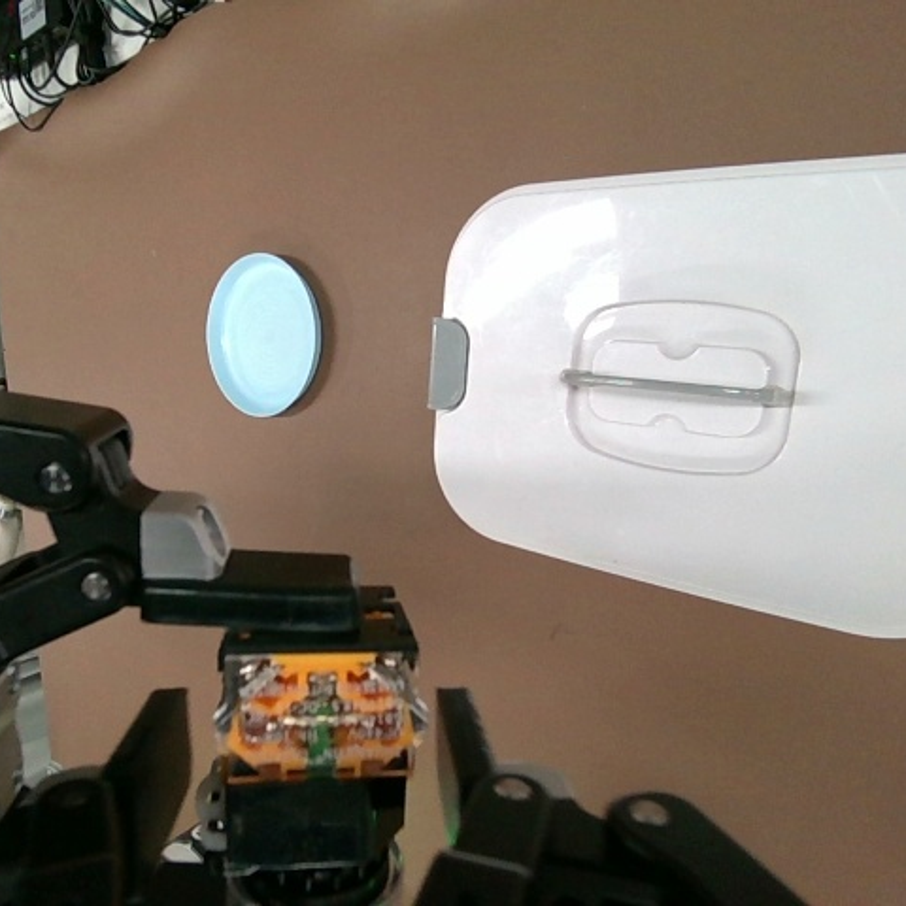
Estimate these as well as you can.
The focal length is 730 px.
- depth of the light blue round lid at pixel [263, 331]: 814 mm
